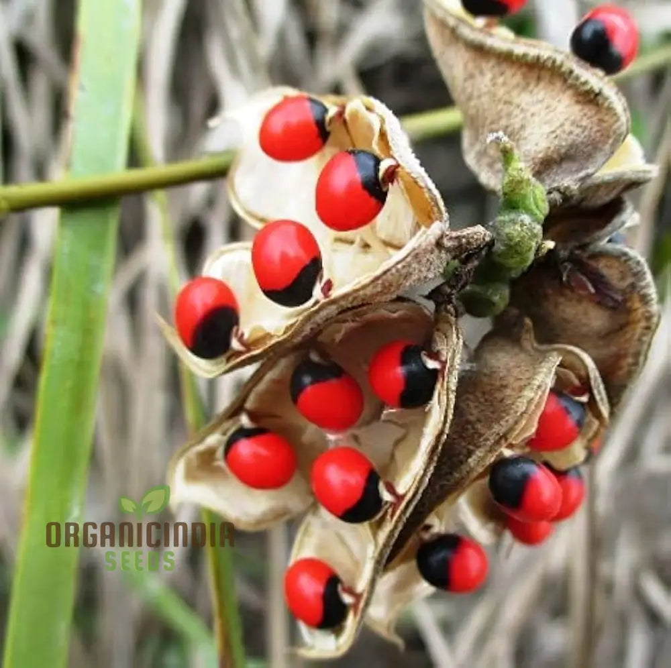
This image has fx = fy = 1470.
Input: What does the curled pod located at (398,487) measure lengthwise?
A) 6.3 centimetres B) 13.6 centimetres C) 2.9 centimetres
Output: C
